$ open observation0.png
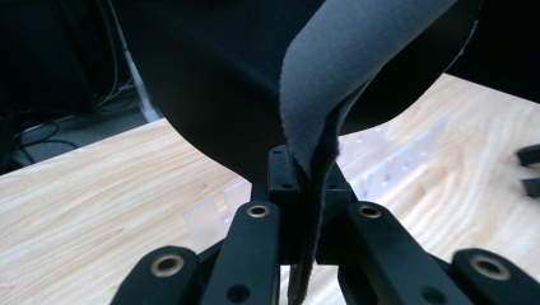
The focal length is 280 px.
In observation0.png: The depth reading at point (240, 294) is 2.0 in.
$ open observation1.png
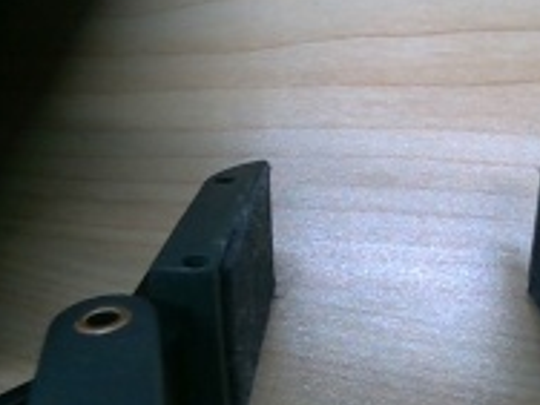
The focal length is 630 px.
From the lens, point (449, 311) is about 4.3 in away.
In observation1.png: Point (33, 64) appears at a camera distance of 5.9 in.
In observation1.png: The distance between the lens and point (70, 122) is 5.5 in.
